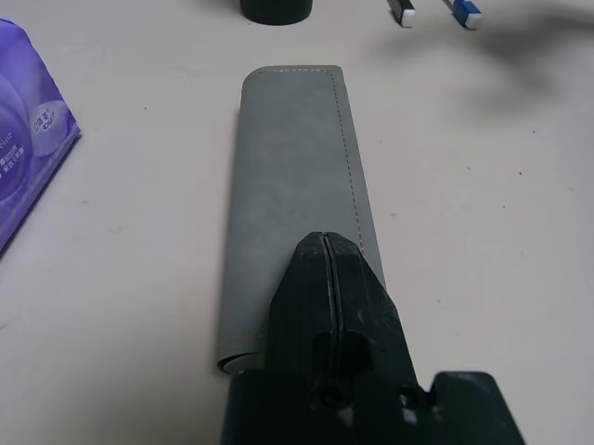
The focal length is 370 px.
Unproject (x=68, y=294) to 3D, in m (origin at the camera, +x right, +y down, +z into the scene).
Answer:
(-0.092, 0.029, 0.146)

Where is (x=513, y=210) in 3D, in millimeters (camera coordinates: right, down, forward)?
(107, -6, 180)

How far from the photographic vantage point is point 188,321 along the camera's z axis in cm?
13.9

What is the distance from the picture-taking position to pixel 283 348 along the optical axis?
0.075 metres

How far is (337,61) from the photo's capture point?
10.29 inches

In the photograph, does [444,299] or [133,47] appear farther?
[133,47]

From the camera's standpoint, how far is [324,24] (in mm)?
296

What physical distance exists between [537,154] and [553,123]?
0.117ft

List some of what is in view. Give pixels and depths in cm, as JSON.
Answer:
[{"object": "tabletop", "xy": [484, 185], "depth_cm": 19.0}]

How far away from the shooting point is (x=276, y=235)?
0.421ft

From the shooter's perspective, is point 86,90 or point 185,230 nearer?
point 185,230

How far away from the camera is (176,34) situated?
0.910 ft

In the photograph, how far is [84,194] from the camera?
17.8 cm

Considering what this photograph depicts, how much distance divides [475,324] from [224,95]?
190 millimetres

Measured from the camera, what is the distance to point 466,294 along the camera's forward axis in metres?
0.151

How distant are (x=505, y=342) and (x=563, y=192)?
9.8 centimetres

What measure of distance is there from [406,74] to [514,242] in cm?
14.3
